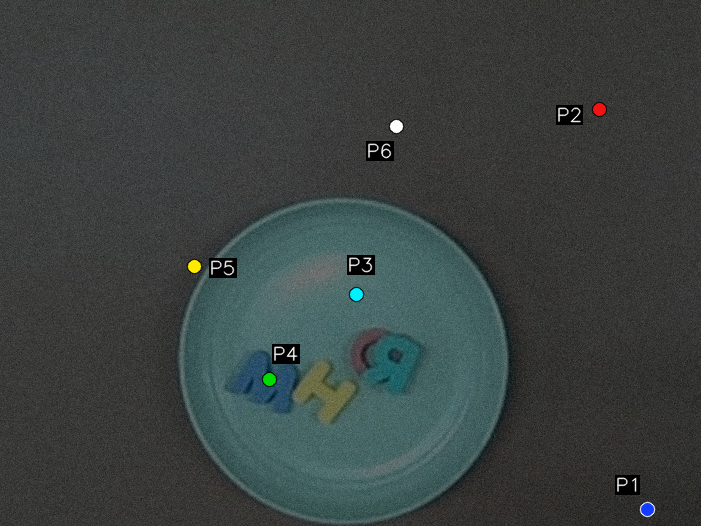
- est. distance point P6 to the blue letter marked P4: 17.4 centimeters
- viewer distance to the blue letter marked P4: 60.5 centimeters
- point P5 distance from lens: 61.5 centimeters
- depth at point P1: 59.8 centimeters
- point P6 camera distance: 60.4 centimeters
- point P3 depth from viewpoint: 60.3 centimeters
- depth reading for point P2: 59.5 centimeters
